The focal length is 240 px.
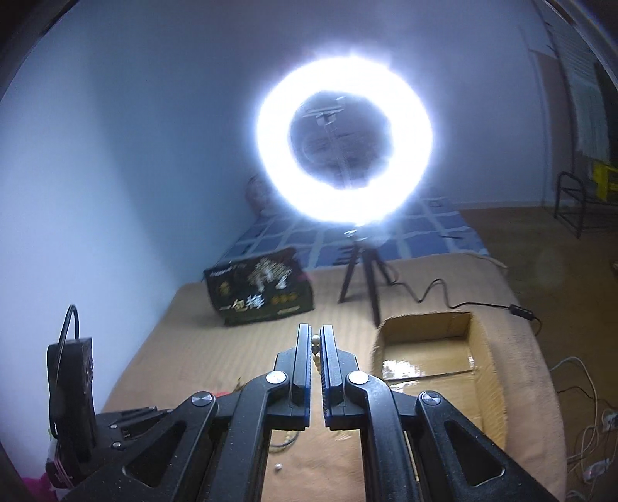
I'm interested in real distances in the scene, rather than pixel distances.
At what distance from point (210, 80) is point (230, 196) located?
702mm

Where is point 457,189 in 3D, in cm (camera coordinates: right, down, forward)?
(107.2, -57.6, 143.1)

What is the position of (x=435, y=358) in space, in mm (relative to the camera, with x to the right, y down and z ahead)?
(210, 152, 342)

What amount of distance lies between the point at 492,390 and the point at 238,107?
1.645 m

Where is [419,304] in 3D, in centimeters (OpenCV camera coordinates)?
(23.3, 7.7, 46.9)

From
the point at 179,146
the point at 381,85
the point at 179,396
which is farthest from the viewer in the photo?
the point at 179,146

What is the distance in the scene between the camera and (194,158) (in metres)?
0.860

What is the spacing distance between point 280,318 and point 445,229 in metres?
0.608

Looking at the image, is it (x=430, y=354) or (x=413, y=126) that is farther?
(x=430, y=354)

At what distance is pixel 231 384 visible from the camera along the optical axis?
16.26 inches

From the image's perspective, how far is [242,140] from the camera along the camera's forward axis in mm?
1223

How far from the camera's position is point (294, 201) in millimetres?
405

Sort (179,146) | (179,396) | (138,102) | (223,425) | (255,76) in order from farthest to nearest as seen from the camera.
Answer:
(255,76) → (179,146) → (138,102) → (179,396) → (223,425)

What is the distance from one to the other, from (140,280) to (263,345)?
47.2 cm

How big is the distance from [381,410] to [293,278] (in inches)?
18.14

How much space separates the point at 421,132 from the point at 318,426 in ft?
1.507

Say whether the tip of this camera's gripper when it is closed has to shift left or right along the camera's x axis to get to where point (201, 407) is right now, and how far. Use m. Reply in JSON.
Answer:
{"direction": "left", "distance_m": 0.035}

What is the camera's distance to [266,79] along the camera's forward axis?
48.34 inches

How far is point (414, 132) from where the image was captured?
0.273m

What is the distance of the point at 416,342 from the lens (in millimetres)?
382

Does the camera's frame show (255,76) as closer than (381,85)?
No

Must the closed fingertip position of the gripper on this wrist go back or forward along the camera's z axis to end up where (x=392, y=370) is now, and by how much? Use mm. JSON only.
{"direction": "forward", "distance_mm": 222}

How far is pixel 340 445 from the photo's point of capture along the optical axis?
0.892ft

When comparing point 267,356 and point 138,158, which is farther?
point 138,158

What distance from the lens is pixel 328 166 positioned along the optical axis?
1.201 feet

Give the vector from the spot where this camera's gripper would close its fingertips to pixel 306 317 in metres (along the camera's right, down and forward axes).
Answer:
(-0.010, 0.076, 0.403)

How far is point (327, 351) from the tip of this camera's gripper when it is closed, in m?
0.031
